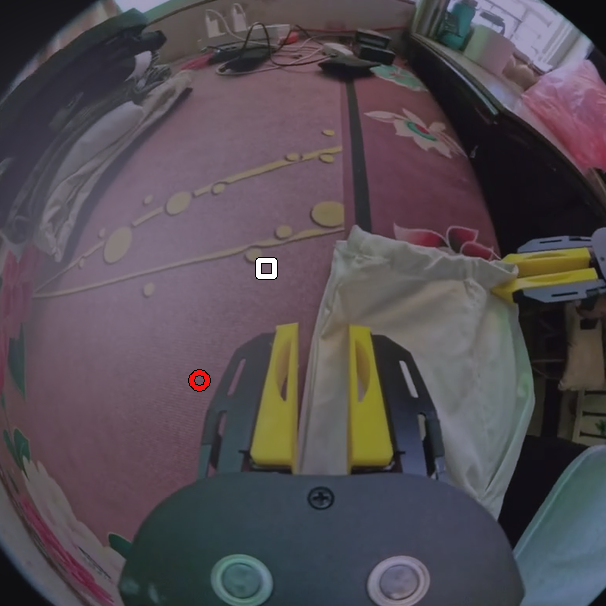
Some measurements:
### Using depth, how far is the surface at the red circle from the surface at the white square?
116 mm.

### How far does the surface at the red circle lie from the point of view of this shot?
177 mm.

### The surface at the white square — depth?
199 mm.

